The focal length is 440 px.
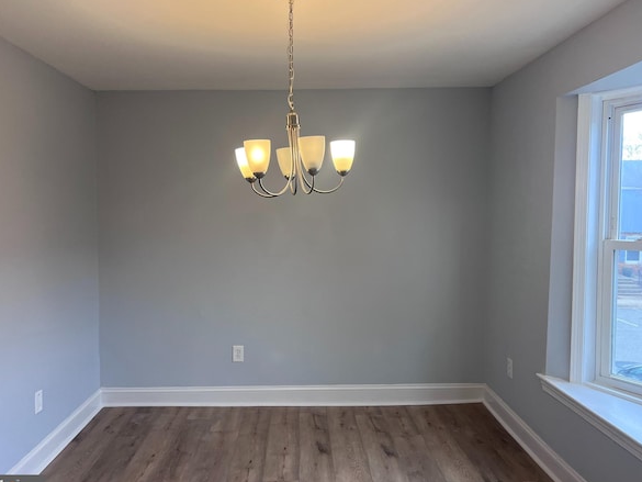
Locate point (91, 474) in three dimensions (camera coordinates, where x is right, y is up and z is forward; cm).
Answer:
(-127, -129, 240)

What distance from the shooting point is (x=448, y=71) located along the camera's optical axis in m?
2.83

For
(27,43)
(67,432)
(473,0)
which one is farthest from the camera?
(67,432)

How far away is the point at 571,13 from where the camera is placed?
1.96 m

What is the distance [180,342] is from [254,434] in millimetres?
882

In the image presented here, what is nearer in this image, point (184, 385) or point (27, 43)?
point (27, 43)

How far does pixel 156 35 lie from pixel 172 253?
5.08 ft

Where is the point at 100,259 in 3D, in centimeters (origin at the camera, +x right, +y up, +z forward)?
(-162, -14, 318)

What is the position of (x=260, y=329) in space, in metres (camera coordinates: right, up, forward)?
(-0.45, -0.66, 3.26)

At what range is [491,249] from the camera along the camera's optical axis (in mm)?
3242

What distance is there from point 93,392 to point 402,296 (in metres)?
2.35

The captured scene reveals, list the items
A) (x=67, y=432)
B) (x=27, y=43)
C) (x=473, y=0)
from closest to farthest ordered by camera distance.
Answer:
(x=473, y=0), (x=27, y=43), (x=67, y=432)

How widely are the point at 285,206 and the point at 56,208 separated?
4.82 ft

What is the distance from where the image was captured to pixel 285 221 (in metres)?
3.22

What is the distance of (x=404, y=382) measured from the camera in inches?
131

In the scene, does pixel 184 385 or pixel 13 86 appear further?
pixel 184 385

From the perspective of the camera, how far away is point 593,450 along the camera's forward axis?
2.11m

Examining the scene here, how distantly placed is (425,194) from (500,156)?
1.86ft

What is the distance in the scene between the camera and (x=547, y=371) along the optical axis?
249 cm

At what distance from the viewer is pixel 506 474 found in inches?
96.1

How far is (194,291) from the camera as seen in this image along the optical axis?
10.6 feet

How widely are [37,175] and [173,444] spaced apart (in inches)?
70.6
